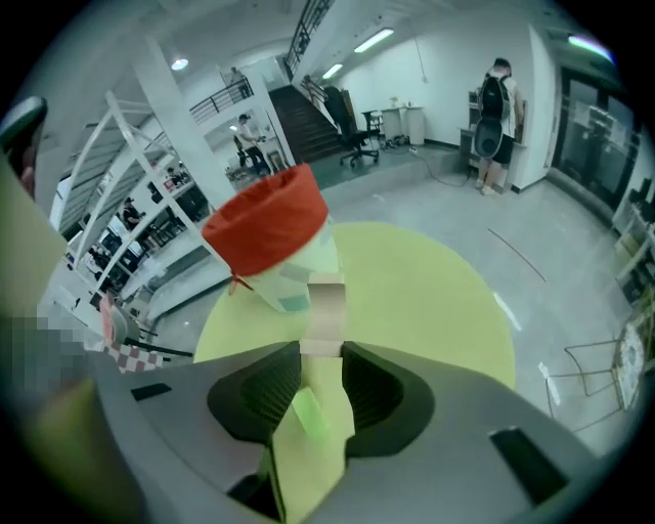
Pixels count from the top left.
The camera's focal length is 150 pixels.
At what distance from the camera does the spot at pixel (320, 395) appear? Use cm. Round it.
Estimated at 17 centimeters.

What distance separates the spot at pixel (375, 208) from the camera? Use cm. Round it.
I'd say 163 centimeters.

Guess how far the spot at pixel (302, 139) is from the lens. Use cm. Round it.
Roughly 270 centimeters.

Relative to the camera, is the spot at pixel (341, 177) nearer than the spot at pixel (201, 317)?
No

